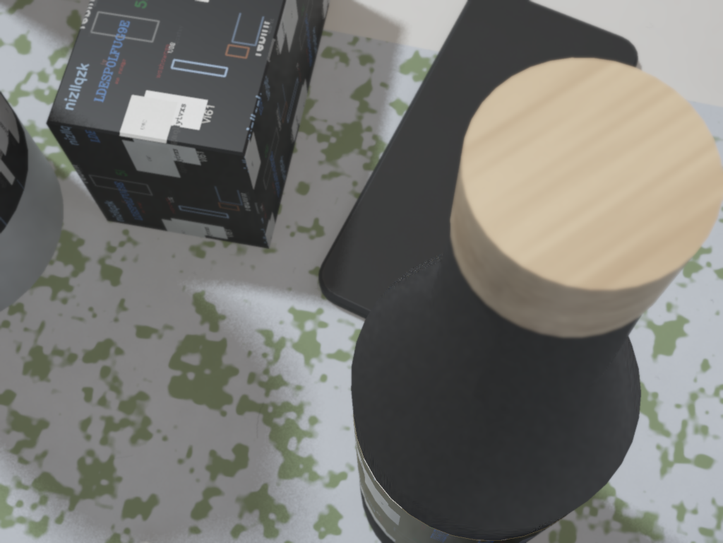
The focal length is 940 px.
Q1. Note to self: check how much farther the spot at <51, 139> is from the camera than the bottle at <531, 307>. Measure in centimeters. Just the number.
A1. 26.3

Q2. What distance separates the bottle at <531, 307> from the spot at <398, 419>? Measure in centimeters. Just the number.
A2. 6.8

Q3. quick q: the spot at <288, 205> farther from cam than the spot at <573, 405>?
A3. yes

Q4. does the camera sit more than 9.6 cm from the spot at <398, 419>
A4. yes

Q5. If you measured straight from the spot at <288, 205> to the spot at <328, 332> with a ruler, what would you get? Measure in centimeters. Just the number.
A5. 5.4

Q6. From where the camera is, is the spot at <328, 332> the more distant one compared to the spot at <563, 290>?
A6. yes

Q7. Estimate depth: the spot at <607, 316>. Measure in centimeters. Just the number.
A7. 11.2

